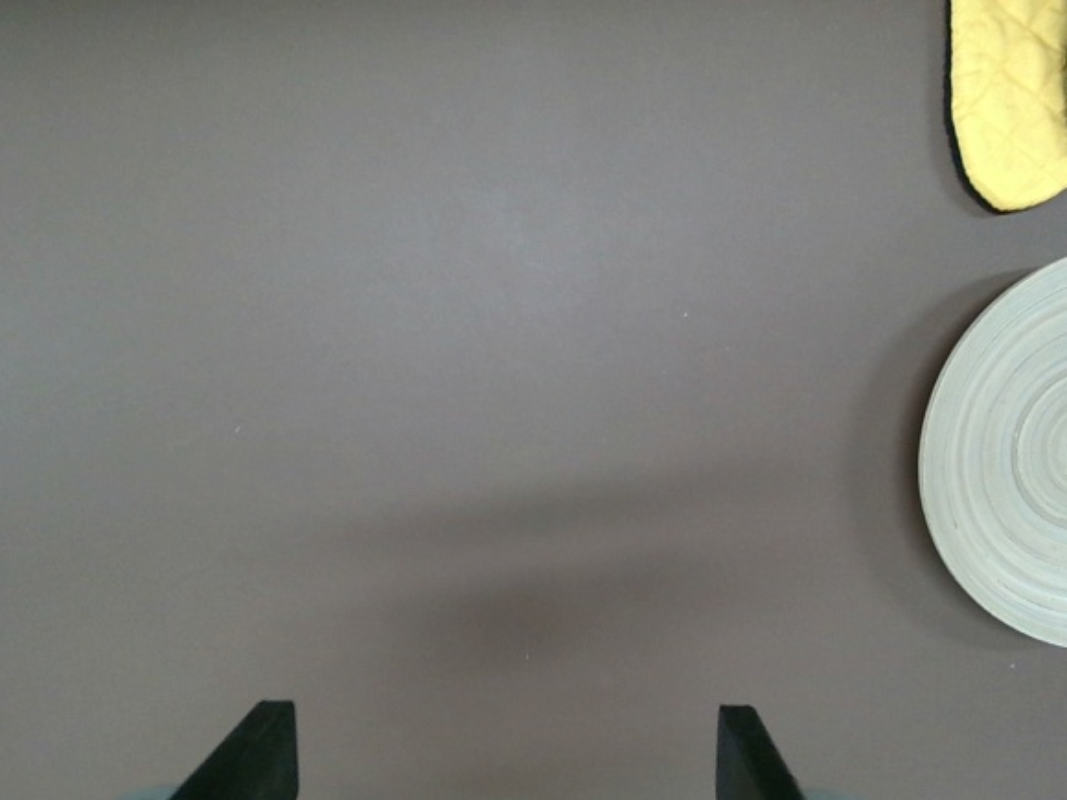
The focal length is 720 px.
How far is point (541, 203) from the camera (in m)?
0.509
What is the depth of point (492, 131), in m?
0.502
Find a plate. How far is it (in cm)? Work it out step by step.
Position in the image: (1031, 431)
Edge pixels: (1028, 278), (1028, 633)
Apparent size = 633 - 278 = 355 px
True size: about 26.3 cm
Depth = focal length * true size / apparent size = 720 * 26.3 / 355 = 53.3 cm
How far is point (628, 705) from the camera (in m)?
0.561
